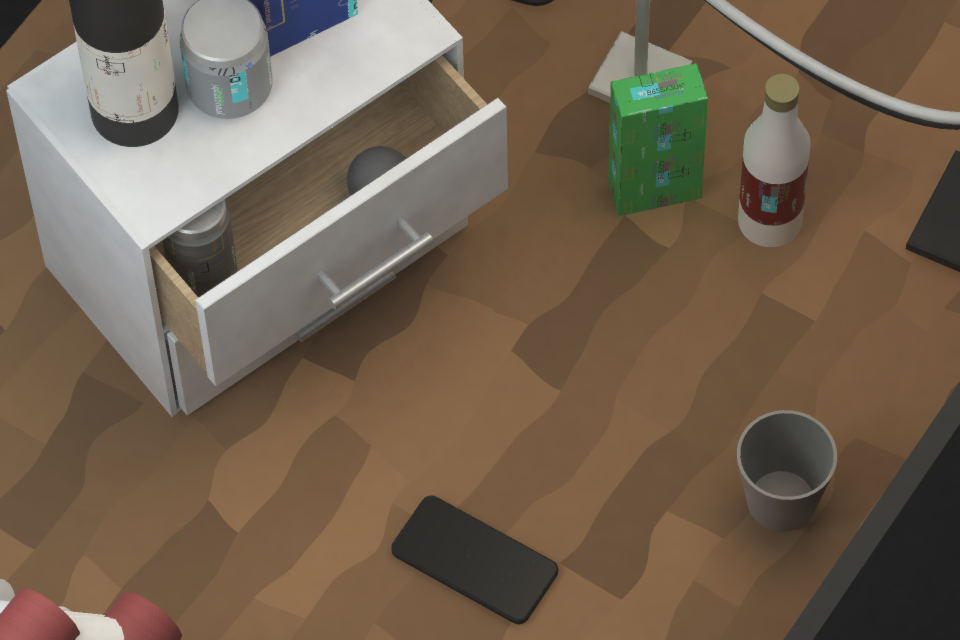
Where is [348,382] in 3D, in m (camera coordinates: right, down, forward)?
(-0.120, 0.057, 3.731)

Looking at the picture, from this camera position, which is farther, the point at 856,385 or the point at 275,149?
the point at 856,385

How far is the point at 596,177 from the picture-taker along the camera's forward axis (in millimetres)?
3832

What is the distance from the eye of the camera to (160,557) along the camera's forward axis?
11.973ft

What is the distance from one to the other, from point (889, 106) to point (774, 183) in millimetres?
126

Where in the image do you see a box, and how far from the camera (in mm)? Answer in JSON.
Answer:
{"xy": [657, 139], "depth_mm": 3704}

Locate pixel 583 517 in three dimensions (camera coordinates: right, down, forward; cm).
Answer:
(9.3, 17.7, 366.2)

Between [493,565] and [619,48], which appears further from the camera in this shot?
[619,48]

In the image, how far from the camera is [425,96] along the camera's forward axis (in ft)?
11.992

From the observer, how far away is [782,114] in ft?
11.863

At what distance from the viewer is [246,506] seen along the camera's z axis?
367.2 centimetres

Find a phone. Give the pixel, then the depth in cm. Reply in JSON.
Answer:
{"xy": [475, 559], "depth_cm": 363.4}

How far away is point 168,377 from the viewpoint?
365.5 centimetres

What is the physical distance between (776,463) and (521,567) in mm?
249

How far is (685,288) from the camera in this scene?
3.773m

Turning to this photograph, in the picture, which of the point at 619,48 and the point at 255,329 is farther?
the point at 619,48

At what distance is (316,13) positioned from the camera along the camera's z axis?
3520 millimetres

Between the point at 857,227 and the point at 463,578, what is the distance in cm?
51.4

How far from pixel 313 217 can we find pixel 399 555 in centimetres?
31.1
